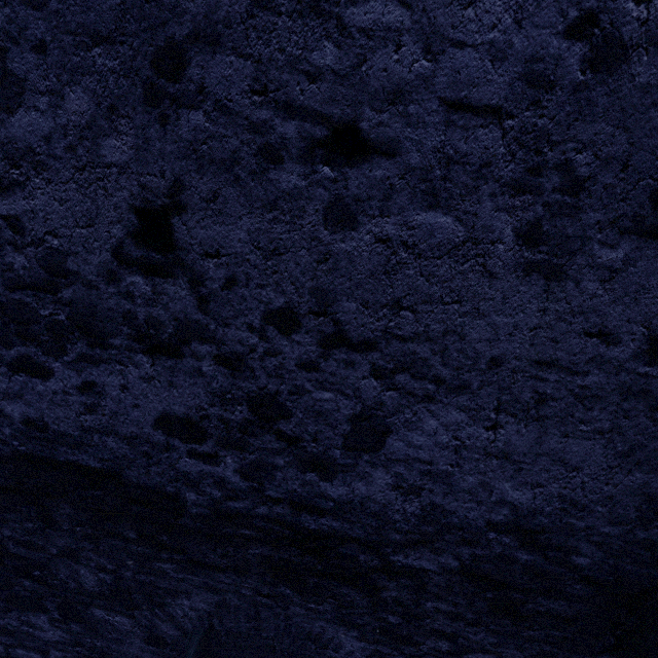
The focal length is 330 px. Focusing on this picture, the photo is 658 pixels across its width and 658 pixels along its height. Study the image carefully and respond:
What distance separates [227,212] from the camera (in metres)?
1.51

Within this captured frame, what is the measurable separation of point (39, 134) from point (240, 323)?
1272mm

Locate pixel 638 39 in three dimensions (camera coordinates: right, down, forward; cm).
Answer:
(116, -109, 123)

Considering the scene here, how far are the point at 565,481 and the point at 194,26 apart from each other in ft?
8.88

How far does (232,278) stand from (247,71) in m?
0.87

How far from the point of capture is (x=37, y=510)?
2.01 m

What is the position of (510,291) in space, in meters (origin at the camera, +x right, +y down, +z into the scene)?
(0.82, -0.17, 1.48)

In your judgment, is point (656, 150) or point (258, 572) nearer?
point (656, 150)

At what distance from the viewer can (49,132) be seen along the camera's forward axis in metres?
1.53

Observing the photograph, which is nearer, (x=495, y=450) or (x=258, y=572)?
(x=495, y=450)

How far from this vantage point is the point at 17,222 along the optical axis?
163 centimetres

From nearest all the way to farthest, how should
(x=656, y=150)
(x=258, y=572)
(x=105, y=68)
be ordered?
(x=656, y=150) < (x=105, y=68) < (x=258, y=572)

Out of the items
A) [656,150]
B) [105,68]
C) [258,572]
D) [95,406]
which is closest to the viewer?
[656,150]

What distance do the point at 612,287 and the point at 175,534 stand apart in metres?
2.62

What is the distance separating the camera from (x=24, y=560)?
2119 millimetres

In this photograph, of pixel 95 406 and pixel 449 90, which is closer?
pixel 449 90

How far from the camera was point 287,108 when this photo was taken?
1.39m

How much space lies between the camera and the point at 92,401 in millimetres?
1804

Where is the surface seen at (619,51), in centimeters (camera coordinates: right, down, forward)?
(110, -105, 125)

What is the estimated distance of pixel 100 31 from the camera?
142cm

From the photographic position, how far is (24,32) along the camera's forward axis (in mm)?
1456

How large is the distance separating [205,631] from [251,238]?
10.1 ft

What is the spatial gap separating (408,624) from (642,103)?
282 cm
